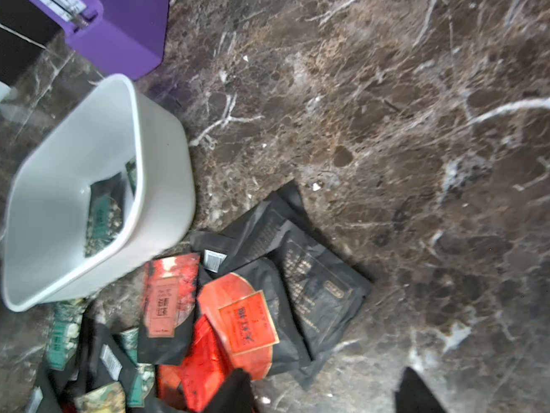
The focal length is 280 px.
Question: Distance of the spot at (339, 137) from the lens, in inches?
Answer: 8.6

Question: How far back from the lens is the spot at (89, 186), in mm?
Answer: 400

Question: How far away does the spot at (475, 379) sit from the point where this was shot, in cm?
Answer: 13.9

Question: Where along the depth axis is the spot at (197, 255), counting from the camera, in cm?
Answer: 27.4

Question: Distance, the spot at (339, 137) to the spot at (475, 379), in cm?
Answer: 17.1

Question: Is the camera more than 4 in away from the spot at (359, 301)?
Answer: Yes

